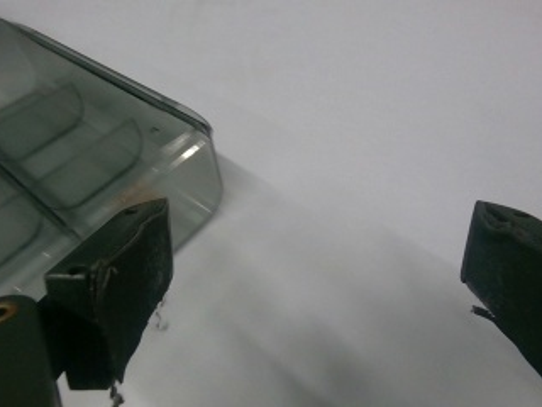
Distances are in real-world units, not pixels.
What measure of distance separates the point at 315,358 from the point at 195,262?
66 millimetres

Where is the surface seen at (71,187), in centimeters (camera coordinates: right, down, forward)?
(-10.5, -0.8, 19.6)

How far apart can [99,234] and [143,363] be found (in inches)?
3.18

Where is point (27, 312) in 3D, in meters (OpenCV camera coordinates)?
(-0.041, 0.018, 0.062)

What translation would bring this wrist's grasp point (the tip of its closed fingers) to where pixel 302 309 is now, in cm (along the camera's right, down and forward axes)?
(0.1, 3.6, 3.4)

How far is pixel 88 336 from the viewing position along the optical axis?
0.216 ft

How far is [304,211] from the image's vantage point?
0.581 ft

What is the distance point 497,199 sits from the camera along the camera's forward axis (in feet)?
0.568

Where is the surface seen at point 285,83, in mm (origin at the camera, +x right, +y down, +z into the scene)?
(10, -80, 245)

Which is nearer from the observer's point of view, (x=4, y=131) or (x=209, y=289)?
(x=209, y=289)

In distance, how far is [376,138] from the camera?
8.11 inches

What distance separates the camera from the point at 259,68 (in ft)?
0.850

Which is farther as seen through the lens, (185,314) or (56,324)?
(185,314)

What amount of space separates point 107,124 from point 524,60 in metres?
0.276

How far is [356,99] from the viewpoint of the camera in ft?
0.753

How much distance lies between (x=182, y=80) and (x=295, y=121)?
9.2 centimetres

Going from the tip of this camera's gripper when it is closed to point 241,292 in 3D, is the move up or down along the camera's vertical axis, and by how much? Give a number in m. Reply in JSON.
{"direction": "down", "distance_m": 0.030}

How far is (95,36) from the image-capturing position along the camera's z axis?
0.308m

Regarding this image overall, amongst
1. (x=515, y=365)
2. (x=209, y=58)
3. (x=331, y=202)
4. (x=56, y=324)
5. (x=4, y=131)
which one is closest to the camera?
(x=56, y=324)

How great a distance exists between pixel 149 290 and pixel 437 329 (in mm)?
109

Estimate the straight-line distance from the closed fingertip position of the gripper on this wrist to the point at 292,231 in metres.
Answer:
0.059

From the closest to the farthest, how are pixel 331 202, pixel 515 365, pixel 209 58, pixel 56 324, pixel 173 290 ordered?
pixel 56 324 → pixel 515 365 → pixel 173 290 → pixel 331 202 → pixel 209 58

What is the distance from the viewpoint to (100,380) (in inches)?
2.71

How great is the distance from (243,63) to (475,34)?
0.175 meters

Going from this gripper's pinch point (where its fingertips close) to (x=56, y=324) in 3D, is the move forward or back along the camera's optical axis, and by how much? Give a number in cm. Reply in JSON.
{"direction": "back", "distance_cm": 4.6}

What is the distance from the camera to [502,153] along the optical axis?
0.192m
